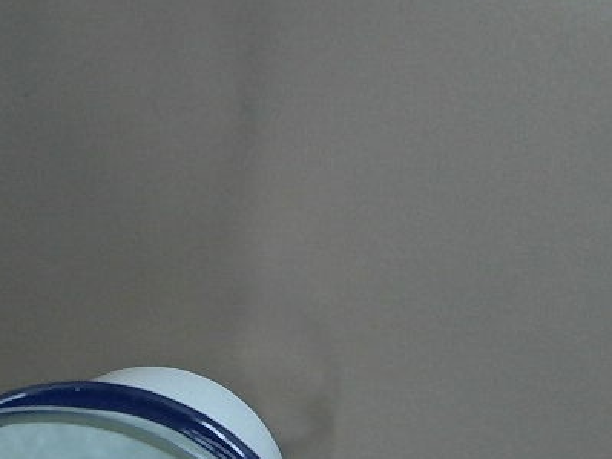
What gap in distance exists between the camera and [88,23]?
26.2 centimetres

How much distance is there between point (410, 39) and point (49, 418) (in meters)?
0.181

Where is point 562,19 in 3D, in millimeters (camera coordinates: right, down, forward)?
(92, -75, 270)

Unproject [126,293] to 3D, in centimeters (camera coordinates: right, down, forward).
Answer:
(-6.5, 2.3, 25.4)

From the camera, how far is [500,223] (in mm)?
263

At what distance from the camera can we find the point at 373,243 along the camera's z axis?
260 millimetres

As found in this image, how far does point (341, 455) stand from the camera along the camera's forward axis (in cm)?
25.4

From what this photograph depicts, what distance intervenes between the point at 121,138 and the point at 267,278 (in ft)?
0.241

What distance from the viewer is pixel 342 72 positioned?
265 millimetres

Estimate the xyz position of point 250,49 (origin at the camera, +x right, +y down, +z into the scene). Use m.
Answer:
(-0.020, -0.065, 0.264)

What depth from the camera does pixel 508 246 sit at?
262 millimetres

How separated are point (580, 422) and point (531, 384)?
0.073 feet

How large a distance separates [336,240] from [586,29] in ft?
0.385

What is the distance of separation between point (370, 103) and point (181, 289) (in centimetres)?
9.6

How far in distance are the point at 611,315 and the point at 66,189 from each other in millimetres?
202

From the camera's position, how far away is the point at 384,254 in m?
0.260

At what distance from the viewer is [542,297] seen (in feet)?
0.858

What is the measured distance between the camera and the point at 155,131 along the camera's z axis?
0.260 metres
